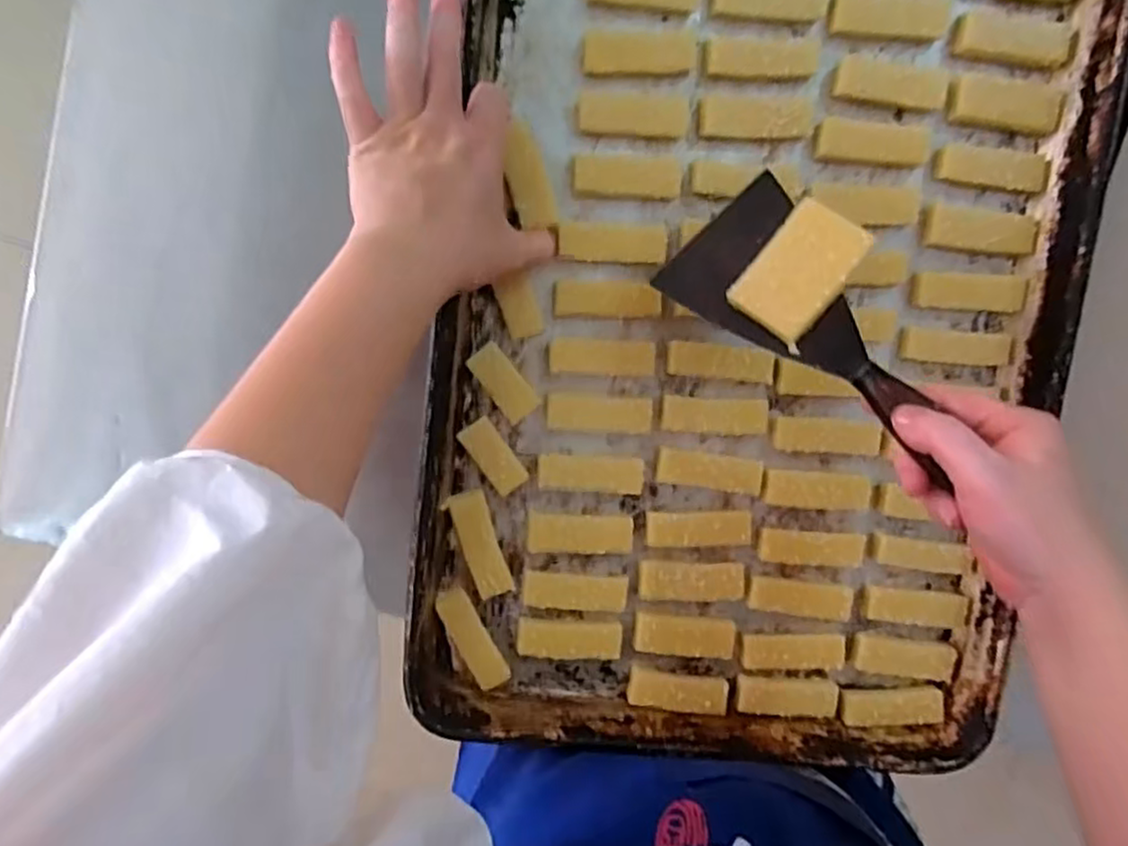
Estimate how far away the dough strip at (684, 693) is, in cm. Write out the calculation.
Opposite edges: (627, 685), (727, 699)
True span ≈ 7.1 cm
Apparent span = √((727 - 627)² + (699 - 685)²) = 101 px
Focal length ≈ 720 px
Depth = focal length × true span / apparent span = 720 × 7.1 / 101 = 50.6 cm
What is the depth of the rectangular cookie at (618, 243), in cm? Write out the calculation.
Opposite edges: (556, 241), (667, 246)
True span ≈ 7.3 cm
Apparent span = √((667 - 556)² + (246 - 241)²) = 111 px
Depth = focal length × true span / apparent span = 720 × 7.3 / 111 = 47.4 cm
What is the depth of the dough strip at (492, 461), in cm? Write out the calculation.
Opposite edges: (469, 425), (516, 488)
True span ≈ 5.3 cm
Apparent span = √((516 - 469)² + (488 - 425)²) = 79 px
Depth = focal length × true span / apparent span = 720 × 5.3 / 79 = 48.3 cm
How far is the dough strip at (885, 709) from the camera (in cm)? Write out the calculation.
Opposite edges: (841, 710), (944, 704)
True span ≈ 7.5 cm
Apparent span = √((944 - 841)² + (710 - 704)²) = 103 px
Depth = focal length × true span / apparent span = 720 × 7.5 / 103 = 52.4 cm
